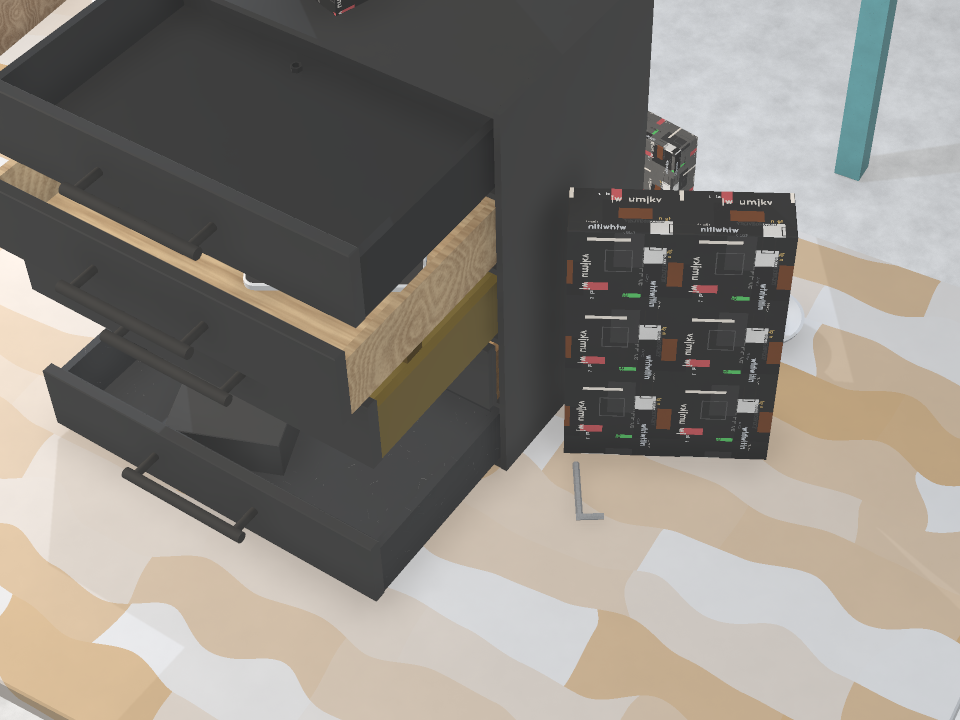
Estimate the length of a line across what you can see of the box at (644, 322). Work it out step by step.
Real span ≈ 18.8 cm
Edges: (566, 321), (785, 326)
Span in the image = √((785 − 566)² + (326 − 321)²) = 219 px
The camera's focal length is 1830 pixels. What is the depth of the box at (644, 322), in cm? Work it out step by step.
Depth = focal length × real span / span in the image = 1830 × 18.8 / 219 = 157.1 cm
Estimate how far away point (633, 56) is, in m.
1.562
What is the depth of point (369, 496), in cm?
167.8
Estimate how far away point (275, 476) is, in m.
1.696
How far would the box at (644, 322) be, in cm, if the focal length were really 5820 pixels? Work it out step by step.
Depth = focal length × real span / span in the image = 5820 × 18.8 / 219 = 499.6 cm
